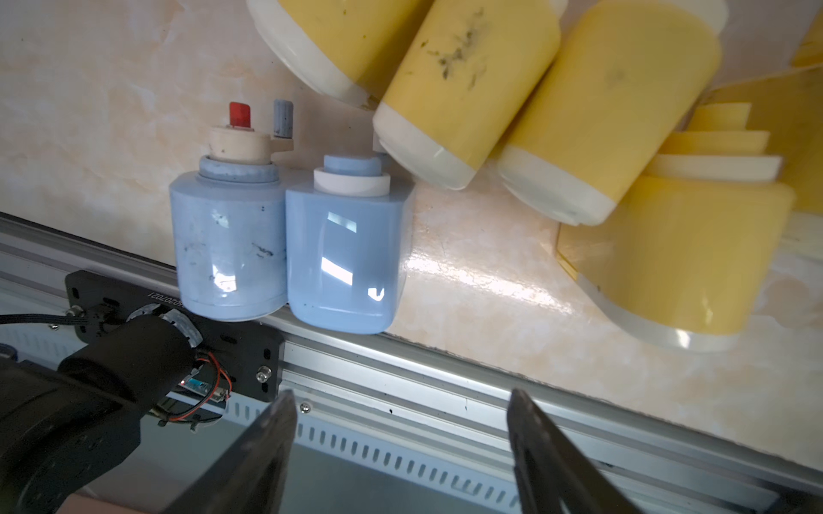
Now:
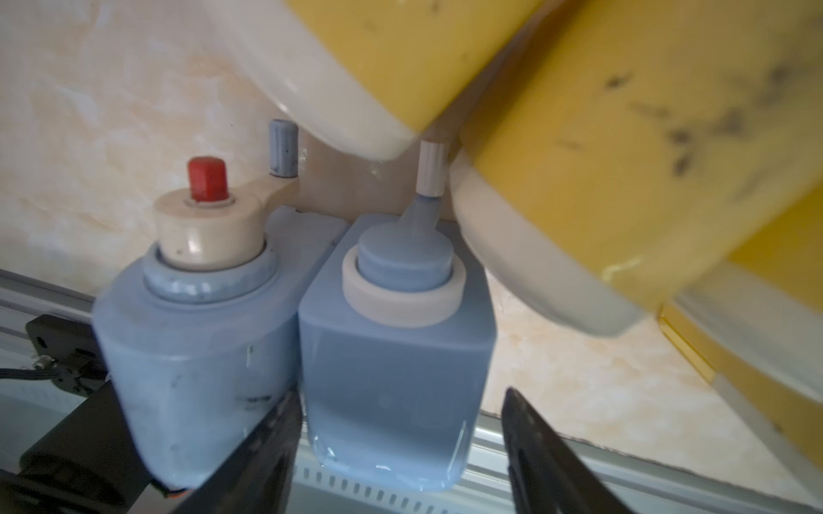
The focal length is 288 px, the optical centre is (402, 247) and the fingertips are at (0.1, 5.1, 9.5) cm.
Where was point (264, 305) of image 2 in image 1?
[270, 189]
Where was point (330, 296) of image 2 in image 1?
[309, 185]
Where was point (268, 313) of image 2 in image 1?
[272, 194]
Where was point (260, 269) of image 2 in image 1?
[268, 171]
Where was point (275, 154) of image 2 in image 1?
[277, 121]
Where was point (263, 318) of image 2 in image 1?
[269, 195]
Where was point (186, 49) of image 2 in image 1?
[222, 58]
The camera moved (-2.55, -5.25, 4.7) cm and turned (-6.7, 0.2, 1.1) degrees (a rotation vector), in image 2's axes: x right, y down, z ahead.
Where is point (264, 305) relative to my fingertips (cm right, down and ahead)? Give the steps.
Match in image 1: (270, 189)
Lens distortion: small
Corrected for the turn = (270, 189) rotated by (6.7, -0.2, -1.1) degrees = (263, 155)
Disparity in y = 155 - 305 = -150 px
Pixels from centre = 155 - 247 = -92 px
Depth = (focal length × move down - pixels from centre × move ahead) / disparity = (288 × (-5.25) - (-92) × 4.7) / (-150) = (-1512 - (-432.4)) / (-150) = -1079.6 / (-150) = 7.2 cm
Right of the camera = (x - centre x) × depth / focal length = (264 - 402) × 7.2 / 288 = -3.5 cm
Down from the camera = (y - centre y) × depth / focal length = (305 - 247) × 7.2 / 288 = 1.5 cm
From the fingertips = (right, down, depth) - fingertips = (-3.5, 1.5, 7.2) - (0.1, 5.1, 9.5) = (-3.6, -3.6, -2.3) cm
Between the fingers? no
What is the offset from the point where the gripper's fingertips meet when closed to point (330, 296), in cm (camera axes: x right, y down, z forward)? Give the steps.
Match in image 1: (309, 185)
Lens distortion: small
Corrected for the turn = (309, 185) rotated by (6.7, -0.2, -1.1) degrees = (303, 150)
Disparity in y = 150 - 296 = -146 px
Pixels from centre = 150 - 247 = -97 px
Depth = (focal length × move down - pixels from centre × move ahead) / disparity = (288 × (-5.25) - (-97) × 4.7) / (-146) = (-1512 - (-455.9)) / (-146) = -1056.1 / (-146) = 7.2 cm
Right of the camera = (x - centre x) × depth / focal length = (330 - 402) × 7.2 / 288 = -1.8 cm
Down from the camera = (y - centre y) × depth / focal length = (296 - 247) × 7.2 / 288 = 1.2 cm
From the fingertips = (right, down, depth) - fingertips = (-1.8, 1.2, 7.2) - (0.1, 5.1, 9.5) = (-1.9, -3.9, -2.3) cm
Between the fingers? no
